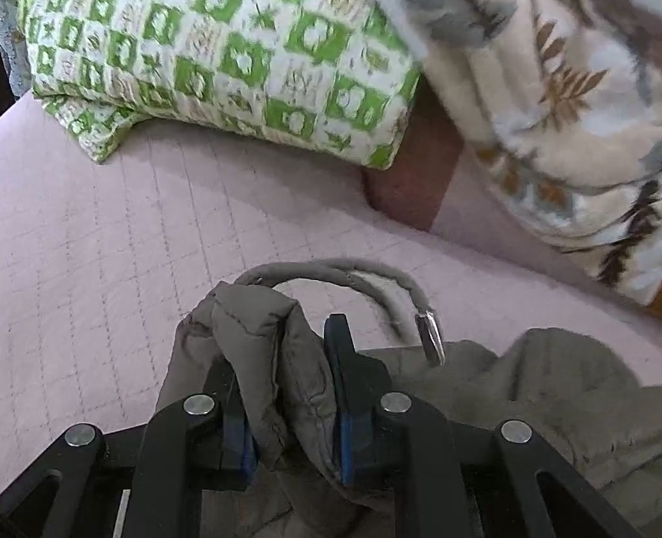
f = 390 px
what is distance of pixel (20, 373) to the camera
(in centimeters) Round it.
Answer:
26 centimeters
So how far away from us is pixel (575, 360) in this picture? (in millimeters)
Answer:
237 millimeters
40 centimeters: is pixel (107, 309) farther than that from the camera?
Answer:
no
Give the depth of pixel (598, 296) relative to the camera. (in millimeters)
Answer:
439 millimeters
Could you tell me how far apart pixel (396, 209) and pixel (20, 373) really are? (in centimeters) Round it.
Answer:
43 centimeters
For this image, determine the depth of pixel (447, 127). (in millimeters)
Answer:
372 millimeters
